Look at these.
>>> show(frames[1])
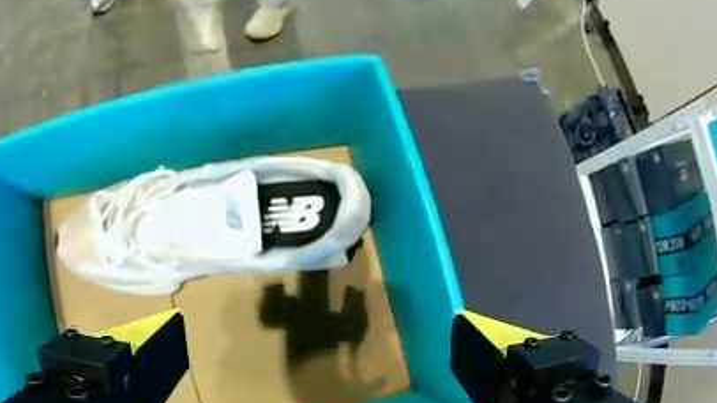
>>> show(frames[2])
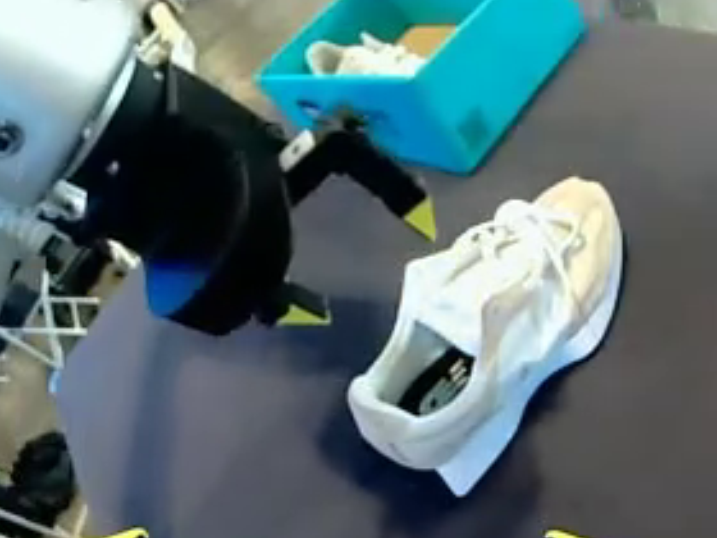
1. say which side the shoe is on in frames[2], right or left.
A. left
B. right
B.
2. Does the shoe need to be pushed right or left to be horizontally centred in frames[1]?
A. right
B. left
A.
